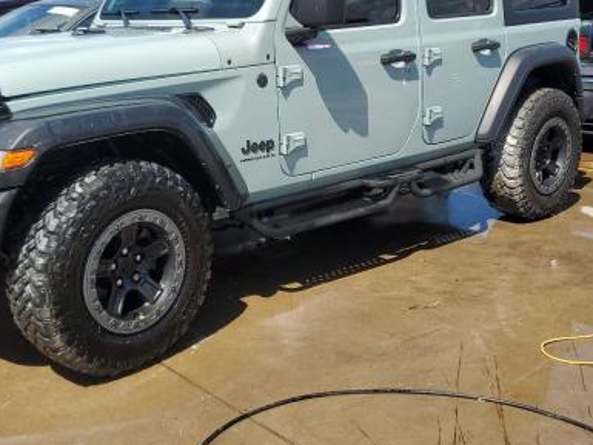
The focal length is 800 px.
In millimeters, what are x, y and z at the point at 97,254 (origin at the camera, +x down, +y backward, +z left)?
(133, -3247, 811)

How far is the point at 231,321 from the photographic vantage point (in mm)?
4090

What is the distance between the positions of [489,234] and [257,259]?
1.59 metres

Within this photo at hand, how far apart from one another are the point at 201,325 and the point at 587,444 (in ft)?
6.05

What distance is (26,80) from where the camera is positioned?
121 inches

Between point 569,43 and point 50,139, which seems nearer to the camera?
point 50,139

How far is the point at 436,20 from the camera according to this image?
464cm

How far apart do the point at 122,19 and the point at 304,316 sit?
190 cm

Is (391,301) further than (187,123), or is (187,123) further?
(391,301)

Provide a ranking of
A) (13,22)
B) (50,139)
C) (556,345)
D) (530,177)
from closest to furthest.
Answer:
(50,139) < (556,345) < (530,177) < (13,22)

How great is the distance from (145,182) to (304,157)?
98 cm

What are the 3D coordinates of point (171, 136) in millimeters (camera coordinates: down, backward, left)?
(-382, -3515, 552)

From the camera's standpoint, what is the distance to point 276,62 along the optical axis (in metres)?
3.78

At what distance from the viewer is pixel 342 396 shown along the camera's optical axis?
131 inches

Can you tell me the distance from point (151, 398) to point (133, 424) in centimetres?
21

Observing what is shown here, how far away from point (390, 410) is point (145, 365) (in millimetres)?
1102

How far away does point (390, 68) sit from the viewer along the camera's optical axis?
4351mm

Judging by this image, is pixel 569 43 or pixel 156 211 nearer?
pixel 156 211

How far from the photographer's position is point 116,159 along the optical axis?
3396 mm

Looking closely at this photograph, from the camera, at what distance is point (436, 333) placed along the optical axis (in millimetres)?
3938

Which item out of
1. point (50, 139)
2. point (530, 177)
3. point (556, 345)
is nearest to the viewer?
point (50, 139)

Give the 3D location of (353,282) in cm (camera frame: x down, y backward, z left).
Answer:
(34, -460, -32)

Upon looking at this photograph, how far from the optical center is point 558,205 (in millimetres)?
5775
